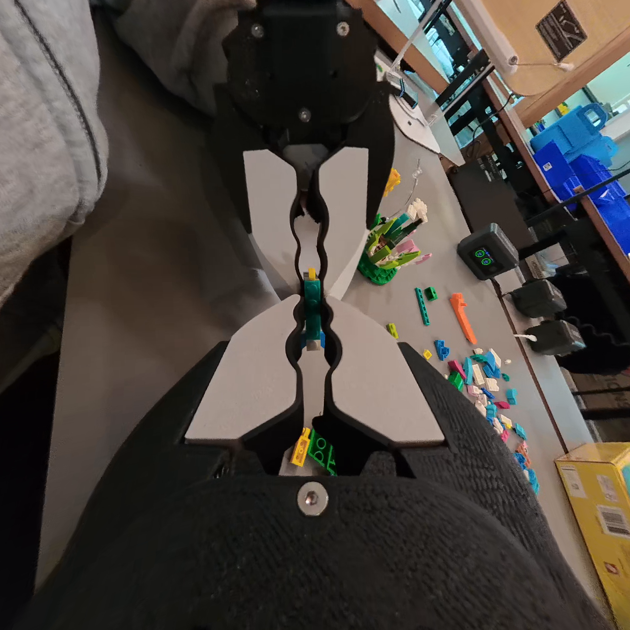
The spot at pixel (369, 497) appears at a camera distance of 5 centimeters.
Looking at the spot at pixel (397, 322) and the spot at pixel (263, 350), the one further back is the spot at pixel (397, 322).
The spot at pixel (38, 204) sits 9 centimeters from the camera.
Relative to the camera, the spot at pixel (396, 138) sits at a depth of 48 centimeters.
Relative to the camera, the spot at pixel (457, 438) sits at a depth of 6 centimeters.
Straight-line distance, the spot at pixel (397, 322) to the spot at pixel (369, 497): 25 centimeters.
